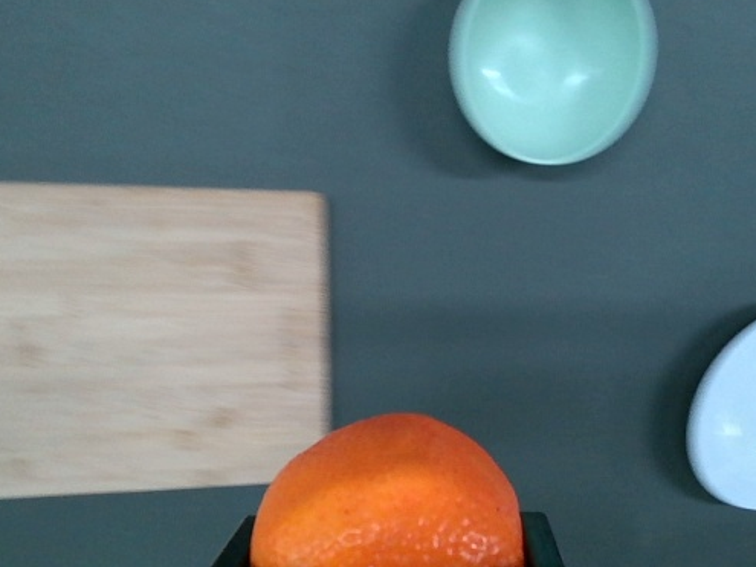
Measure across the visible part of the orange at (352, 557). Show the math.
Physical span ≈ 6.1 cm
Endpoints: (249, 557), (524, 557)
Span in the image = 524 - 249 = 275 px
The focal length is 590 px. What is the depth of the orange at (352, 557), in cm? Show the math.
Distance = focal length * physical span / span in the image = 590 * 6.1 / 275 = 13.1 cm
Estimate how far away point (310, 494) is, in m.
0.130
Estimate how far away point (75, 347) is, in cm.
42.9
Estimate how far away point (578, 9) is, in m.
0.406
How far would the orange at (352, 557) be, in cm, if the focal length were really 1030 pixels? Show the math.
Distance = focal length * physical span / span in the image = 1030 * 6.1 / 275 = 22.8 cm
